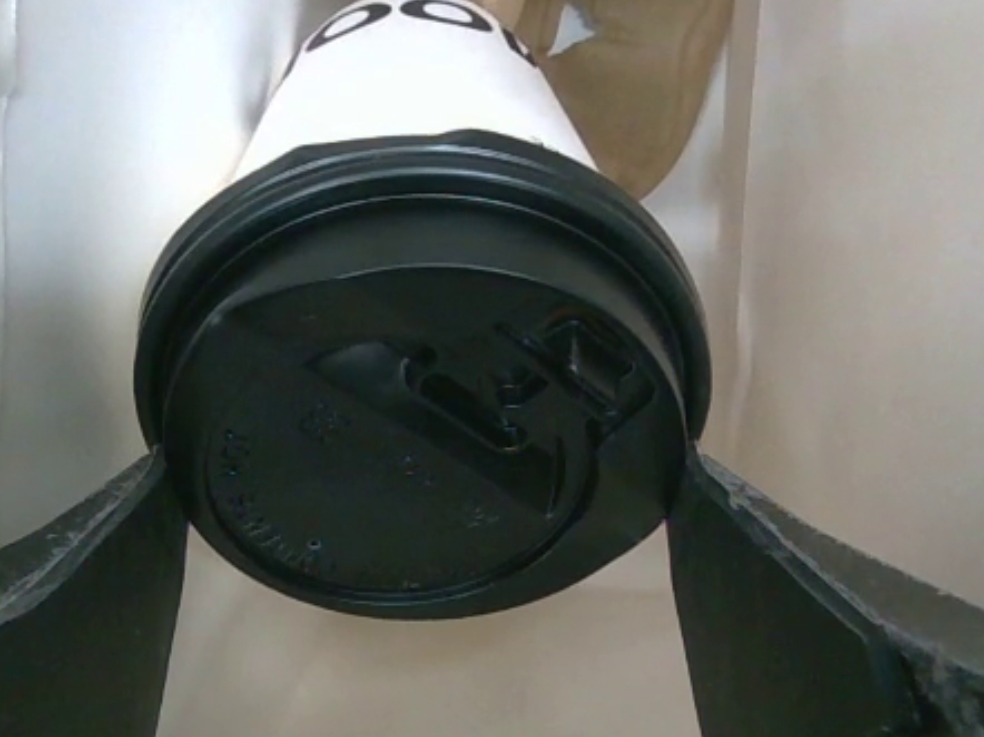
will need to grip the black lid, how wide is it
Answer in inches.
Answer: roughly 3.2 in
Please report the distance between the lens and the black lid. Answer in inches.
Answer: roughly 5.0 in
